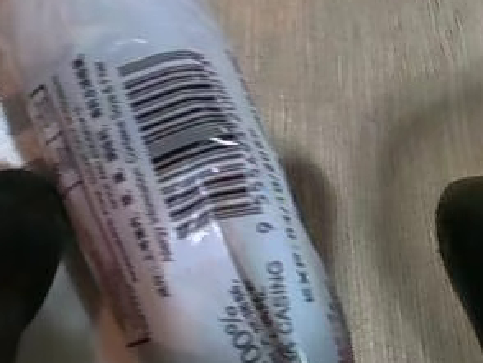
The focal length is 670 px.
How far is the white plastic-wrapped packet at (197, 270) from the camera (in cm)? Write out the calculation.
Physical size ≈ 3.0 cm
Edges: (114, 308), (301, 223)
Size in the image = √((301 - 114)² + (308 - 223)²) = 205 px
Depth = focal length · physical size / size in the image = 670 · 3.0 / 205 = 9.8 cm
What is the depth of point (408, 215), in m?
0.147
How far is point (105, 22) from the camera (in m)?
0.104
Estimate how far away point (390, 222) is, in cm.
14.3
